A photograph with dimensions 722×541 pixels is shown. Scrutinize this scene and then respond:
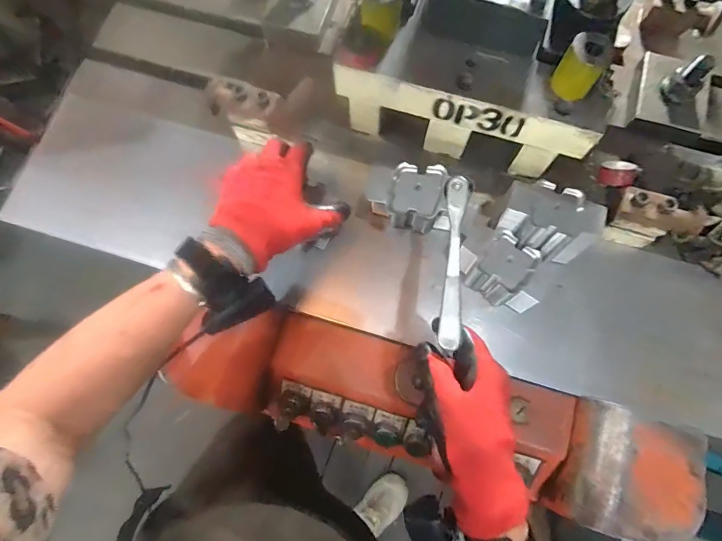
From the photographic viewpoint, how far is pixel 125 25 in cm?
64.4

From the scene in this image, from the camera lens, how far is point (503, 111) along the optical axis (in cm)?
44.5

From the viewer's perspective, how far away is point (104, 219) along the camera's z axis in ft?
1.942

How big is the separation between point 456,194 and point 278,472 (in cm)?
41.9

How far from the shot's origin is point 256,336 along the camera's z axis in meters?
0.493

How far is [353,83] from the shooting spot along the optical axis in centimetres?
47.9

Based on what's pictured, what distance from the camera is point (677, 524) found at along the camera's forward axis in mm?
426

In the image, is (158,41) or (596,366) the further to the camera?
(158,41)

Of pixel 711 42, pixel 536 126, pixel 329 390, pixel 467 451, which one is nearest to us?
pixel 467 451

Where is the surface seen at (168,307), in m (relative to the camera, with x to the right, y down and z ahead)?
(-0.161, 0.031, 0.358)

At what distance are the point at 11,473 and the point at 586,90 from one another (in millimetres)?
559

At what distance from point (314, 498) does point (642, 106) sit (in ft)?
2.068

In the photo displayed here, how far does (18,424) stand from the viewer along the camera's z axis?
0.983 feet

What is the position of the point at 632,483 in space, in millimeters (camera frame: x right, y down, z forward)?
(283, 222, 445)

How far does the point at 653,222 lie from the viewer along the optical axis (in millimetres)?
492

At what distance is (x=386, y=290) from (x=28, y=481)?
14.75 inches

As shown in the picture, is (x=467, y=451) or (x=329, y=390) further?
(x=329, y=390)

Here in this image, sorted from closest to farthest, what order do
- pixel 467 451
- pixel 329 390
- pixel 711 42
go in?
pixel 467 451
pixel 329 390
pixel 711 42

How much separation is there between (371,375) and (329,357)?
2.15 inches

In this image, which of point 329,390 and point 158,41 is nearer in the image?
point 329,390

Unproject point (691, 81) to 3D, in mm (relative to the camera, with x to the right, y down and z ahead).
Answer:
(379, -216, 492)

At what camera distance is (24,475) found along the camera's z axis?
25.3 centimetres

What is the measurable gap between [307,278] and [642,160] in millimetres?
444
